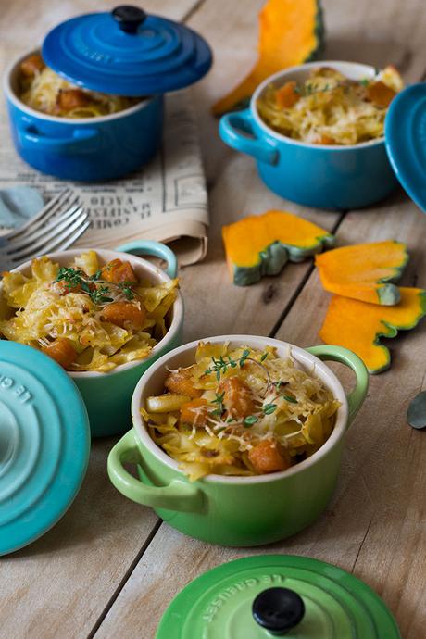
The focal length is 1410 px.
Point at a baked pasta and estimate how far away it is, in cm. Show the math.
Location: (241, 413)
Edges: (143, 417), (337, 407)
Apparent size = sqrt((337 - 143)^2 + (417 - 407)^2) = 194 px
True size: about 8.9 cm
Distance from the camera = focal length * true size / apparent size = 1410 * 8.9 / 194 = 64.7 cm
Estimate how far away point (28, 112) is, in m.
0.853
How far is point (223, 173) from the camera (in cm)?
90.6
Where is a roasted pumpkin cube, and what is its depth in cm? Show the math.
Location: (124, 315)
Edges: (102, 310), (144, 319)
Apparent size = sqrt((144 - 102)^2 + (319 - 310)^2) = 43 px
True size: about 2.2 cm
Distance from the camera = focal length * true size / apparent size = 1410 * 2.2 / 43 = 72.1 cm
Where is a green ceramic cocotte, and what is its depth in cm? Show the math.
Location: (236, 494)
Edges: (129, 498), (364, 398)
Apparent size = sqrt((364 - 129)^2 + (498 - 398)^2) = 255 px
True size: about 11.5 cm
Distance from the camera = focal length * true size / apparent size = 1410 * 11.5 / 255 = 63.6 cm
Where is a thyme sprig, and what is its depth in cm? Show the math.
Location: (93, 284)
Edges: (56, 275), (133, 296)
Apparent size = sqrt((133 - 56)^2 + (296 - 275)^2) = 80 px
True size: about 4.0 cm
Distance from the camera = focal length * true size / apparent size = 1410 * 4.0 / 80 = 70.5 cm
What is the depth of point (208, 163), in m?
0.919
